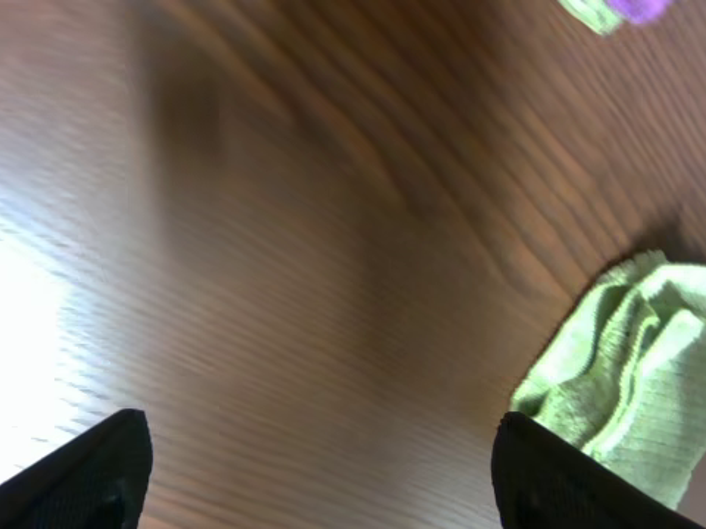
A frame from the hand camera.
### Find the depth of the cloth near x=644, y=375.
Roughly 0.287 m from the viewpoint.

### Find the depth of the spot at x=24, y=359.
Roughly 0.163 m from the viewpoint.

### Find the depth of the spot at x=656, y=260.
Roughly 0.286 m from the viewpoint.

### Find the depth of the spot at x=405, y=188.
Roughly 0.209 m from the viewpoint.

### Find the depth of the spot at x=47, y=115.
Roughly 0.145 m from the viewpoint.

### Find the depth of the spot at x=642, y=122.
Roughly 0.258 m from the viewpoint.

